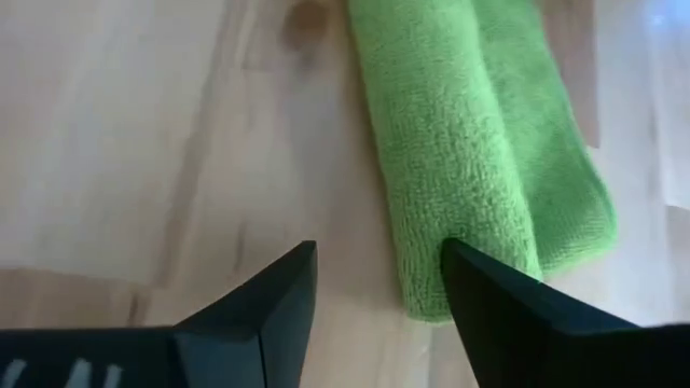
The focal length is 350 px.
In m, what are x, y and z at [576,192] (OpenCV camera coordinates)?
(0.092, -0.001, 0.140)

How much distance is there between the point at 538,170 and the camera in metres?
0.143

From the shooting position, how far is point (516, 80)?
15.4cm

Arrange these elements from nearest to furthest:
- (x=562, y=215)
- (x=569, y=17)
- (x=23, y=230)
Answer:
1. (x=23, y=230)
2. (x=562, y=215)
3. (x=569, y=17)

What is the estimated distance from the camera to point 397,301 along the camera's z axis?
12.3 cm

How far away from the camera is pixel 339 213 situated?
12.3 cm

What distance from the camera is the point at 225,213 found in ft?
0.365

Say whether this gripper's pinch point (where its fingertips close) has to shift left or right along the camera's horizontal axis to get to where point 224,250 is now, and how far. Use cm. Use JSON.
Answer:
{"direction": "left", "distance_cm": 4.9}

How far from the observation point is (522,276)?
0.255ft

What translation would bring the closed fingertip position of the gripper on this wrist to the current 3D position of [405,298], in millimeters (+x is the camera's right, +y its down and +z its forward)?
(9, 16, 7)

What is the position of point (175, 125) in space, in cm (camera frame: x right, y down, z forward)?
(-5.5, -2.2, 11.2)

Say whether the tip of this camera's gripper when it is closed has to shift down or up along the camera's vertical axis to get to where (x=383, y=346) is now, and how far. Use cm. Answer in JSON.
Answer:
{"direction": "down", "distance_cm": 3.3}

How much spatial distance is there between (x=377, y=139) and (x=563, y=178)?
8.0 centimetres

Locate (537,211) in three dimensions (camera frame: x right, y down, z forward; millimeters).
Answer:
(74, 6, 136)

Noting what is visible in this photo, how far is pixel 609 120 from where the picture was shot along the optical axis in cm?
17.9

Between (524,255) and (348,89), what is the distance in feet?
0.278

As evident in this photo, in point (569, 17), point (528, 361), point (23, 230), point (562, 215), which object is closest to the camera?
point (528, 361)

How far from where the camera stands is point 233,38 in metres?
0.124

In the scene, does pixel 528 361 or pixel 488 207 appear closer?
pixel 528 361

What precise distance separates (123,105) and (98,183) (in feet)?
0.085

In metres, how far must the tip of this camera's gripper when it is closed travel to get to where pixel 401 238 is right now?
0.011

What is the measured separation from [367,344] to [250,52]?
110mm

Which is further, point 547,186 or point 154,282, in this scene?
point 547,186

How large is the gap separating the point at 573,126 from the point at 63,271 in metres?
0.194

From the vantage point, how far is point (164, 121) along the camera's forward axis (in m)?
0.111

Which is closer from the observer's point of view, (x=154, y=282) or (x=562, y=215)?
(x=154, y=282)

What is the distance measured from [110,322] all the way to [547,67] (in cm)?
19.5
